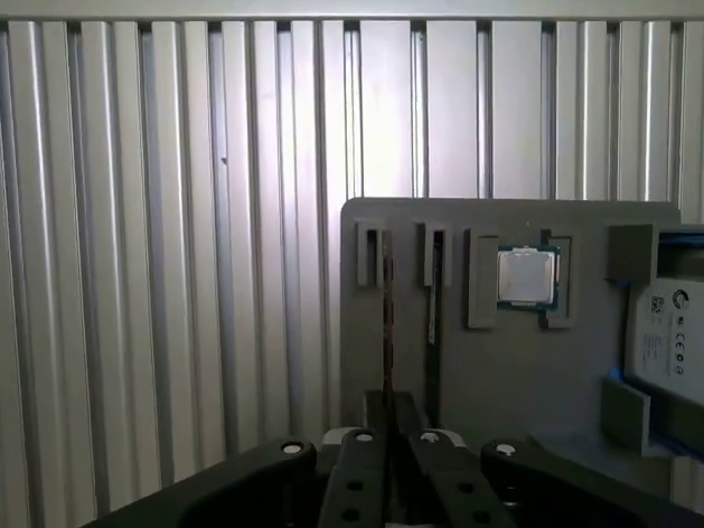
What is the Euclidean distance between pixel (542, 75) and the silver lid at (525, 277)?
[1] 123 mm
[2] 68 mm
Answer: 1
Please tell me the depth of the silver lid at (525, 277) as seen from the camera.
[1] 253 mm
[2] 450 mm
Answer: 1
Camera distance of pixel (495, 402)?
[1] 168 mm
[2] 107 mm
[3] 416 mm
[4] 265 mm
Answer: 4
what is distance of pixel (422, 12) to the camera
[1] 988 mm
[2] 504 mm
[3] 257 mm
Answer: 3
